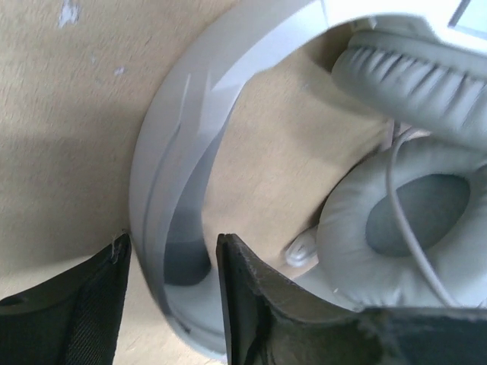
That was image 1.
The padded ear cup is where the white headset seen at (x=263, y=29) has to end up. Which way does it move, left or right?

Right.

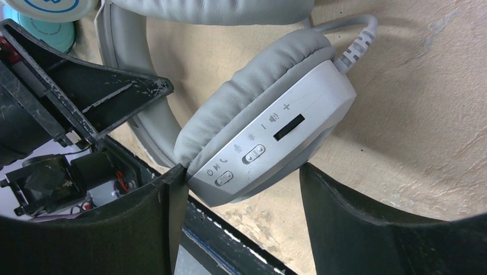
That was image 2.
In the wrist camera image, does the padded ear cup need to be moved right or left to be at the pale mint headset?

Left.

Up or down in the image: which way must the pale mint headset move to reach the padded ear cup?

Up.

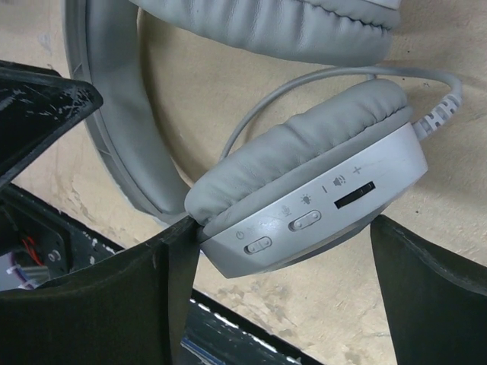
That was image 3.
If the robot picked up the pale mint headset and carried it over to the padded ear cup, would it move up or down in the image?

Down.

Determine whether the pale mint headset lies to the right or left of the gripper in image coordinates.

Right.

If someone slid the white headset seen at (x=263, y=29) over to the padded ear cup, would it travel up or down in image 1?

Down.

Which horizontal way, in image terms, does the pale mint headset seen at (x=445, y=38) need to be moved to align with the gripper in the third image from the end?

Left.

